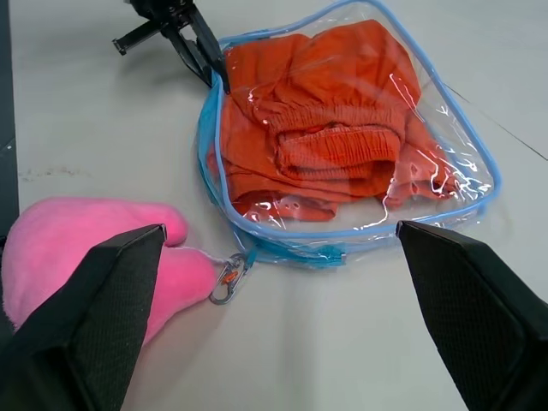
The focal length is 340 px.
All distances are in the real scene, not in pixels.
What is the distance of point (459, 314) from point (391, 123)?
0.209 m

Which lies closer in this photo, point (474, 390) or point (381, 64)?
point (474, 390)

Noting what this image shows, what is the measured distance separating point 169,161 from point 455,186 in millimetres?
226

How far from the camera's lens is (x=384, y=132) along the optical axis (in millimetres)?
248

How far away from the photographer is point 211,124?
26.9 centimetres

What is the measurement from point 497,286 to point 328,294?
171 millimetres

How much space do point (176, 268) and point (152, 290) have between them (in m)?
0.085

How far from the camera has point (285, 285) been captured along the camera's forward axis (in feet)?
0.764

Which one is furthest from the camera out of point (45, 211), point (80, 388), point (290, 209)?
point (290, 209)

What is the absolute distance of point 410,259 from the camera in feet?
0.319

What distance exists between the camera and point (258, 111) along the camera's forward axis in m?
0.270

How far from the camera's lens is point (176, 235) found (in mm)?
210

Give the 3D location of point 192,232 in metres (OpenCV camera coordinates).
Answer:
(-0.050, 0.018, 0.223)

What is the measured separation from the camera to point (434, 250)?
8.3 cm

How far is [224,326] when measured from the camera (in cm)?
21.6

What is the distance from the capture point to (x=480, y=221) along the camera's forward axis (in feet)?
0.847

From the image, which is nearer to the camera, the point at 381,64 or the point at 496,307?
the point at 496,307

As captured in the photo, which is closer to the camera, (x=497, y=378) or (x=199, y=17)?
(x=497, y=378)

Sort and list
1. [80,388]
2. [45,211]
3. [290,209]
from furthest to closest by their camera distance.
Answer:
1. [290,209]
2. [45,211]
3. [80,388]

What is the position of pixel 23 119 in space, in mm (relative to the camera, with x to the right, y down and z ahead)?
(-207, -72, 282)

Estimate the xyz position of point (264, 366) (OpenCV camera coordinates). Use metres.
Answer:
(-0.003, 0.097, 0.201)

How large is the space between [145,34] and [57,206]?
190mm

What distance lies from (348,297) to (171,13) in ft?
0.859
